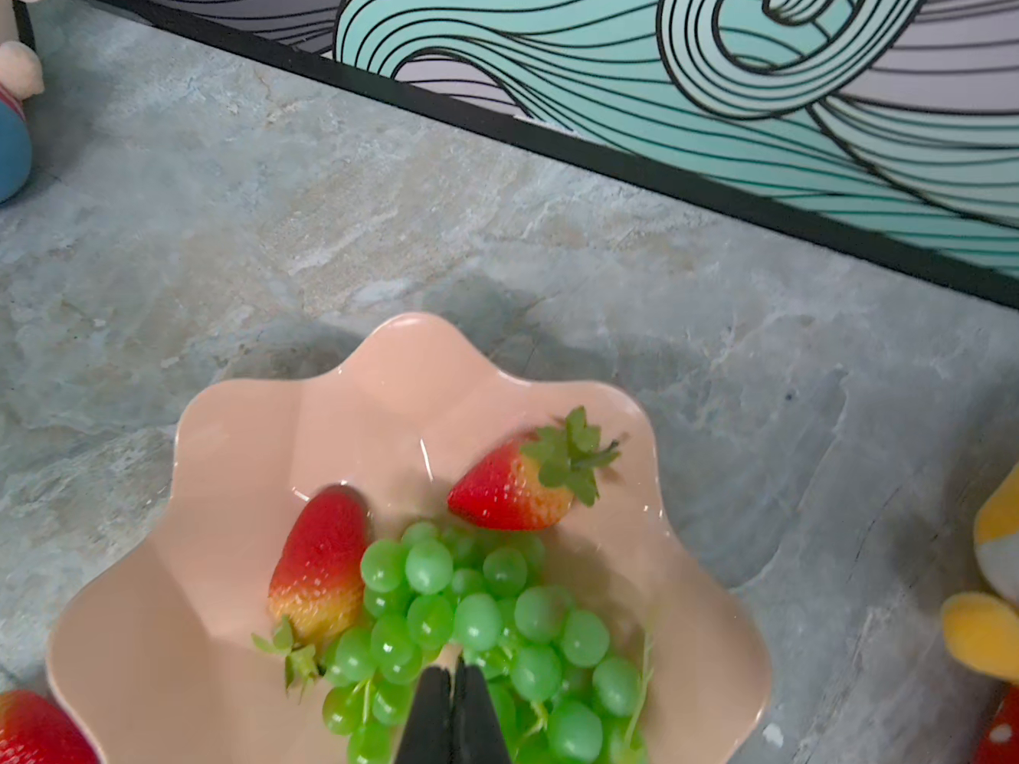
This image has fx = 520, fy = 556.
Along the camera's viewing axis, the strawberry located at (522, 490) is 21 centimeters out.
